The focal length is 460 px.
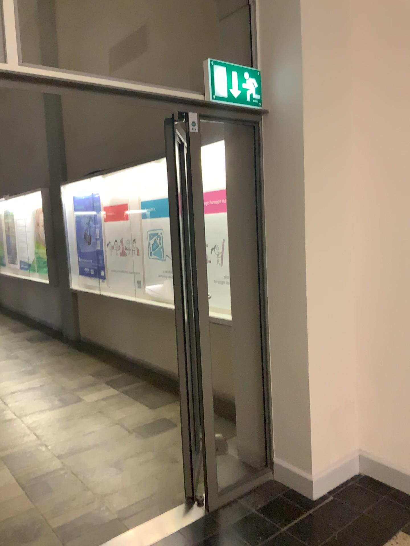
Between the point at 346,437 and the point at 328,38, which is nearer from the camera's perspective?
the point at 328,38

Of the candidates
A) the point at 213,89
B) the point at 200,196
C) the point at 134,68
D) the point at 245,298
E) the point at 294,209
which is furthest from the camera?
the point at 134,68

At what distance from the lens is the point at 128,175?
4.69 metres

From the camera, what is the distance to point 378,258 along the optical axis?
2574mm

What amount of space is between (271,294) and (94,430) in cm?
188

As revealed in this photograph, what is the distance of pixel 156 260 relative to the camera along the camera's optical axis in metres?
4.55

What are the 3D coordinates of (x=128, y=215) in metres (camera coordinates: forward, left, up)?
(4.86, 0.81, 0.55)

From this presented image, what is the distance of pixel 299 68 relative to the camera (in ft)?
7.73

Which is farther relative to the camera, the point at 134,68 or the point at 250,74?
the point at 134,68

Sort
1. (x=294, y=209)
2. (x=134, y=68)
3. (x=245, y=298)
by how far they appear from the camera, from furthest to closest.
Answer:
(x=134, y=68)
(x=245, y=298)
(x=294, y=209)

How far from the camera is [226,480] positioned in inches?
105

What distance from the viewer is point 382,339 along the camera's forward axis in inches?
103

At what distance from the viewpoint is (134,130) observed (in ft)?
15.6

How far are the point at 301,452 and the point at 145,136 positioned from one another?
10.8ft

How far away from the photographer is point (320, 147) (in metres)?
2.49

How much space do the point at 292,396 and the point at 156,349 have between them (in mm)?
2513

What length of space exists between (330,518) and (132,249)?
10.7 ft

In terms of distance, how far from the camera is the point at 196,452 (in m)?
2.58

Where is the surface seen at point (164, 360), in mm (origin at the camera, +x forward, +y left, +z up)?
(4816, 419, -988)

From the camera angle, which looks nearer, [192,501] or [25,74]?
[25,74]

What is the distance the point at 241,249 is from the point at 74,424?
204cm

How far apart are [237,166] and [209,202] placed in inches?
43.2

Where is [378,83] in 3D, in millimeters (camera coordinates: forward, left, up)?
(2455, -936, 991)
